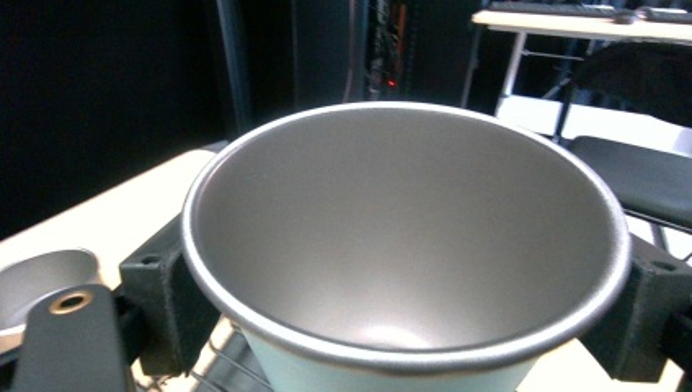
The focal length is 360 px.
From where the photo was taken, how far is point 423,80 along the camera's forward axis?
1.821 metres

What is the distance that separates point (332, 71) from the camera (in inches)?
55.89

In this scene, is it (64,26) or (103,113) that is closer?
(64,26)

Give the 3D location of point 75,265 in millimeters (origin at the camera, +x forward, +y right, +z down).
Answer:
(277, -212, 55)

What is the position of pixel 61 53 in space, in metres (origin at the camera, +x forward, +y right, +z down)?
(1.020, -0.824, -0.413)

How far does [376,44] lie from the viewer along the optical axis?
73.71 inches

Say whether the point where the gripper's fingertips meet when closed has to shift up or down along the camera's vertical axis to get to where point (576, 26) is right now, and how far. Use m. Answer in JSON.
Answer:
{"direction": "up", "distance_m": 0.510}

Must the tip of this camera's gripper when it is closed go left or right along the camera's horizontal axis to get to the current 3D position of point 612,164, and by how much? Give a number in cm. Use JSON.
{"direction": "right", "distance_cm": 71.3}

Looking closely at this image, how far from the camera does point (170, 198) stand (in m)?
0.481

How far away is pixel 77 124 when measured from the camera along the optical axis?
1.098m

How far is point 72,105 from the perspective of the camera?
1.075 metres

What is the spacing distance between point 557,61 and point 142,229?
187.8cm

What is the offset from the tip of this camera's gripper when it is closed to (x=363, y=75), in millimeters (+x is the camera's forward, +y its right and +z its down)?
(1278, 61, -476)

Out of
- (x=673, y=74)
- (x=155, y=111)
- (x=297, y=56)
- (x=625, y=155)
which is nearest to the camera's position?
(x=673, y=74)

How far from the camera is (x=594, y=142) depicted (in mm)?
1062

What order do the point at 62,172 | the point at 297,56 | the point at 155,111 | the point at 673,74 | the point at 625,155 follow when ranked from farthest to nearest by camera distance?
the point at 297,56, the point at 155,111, the point at 62,172, the point at 625,155, the point at 673,74

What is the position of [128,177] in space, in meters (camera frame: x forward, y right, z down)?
(1.281, -0.789, -0.067)

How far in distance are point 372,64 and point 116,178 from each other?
1291 millimetres

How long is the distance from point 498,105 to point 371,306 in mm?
1699

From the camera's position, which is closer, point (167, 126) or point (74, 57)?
point (74, 57)

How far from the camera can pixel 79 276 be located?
28.0 centimetres

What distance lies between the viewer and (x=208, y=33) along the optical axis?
55.34 inches

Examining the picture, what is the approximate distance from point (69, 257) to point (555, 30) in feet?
4.237

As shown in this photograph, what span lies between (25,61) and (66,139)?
0.230 metres

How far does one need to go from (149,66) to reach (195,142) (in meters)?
0.344

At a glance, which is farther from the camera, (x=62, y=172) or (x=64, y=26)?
(x=62, y=172)

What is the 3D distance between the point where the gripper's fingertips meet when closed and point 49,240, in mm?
458
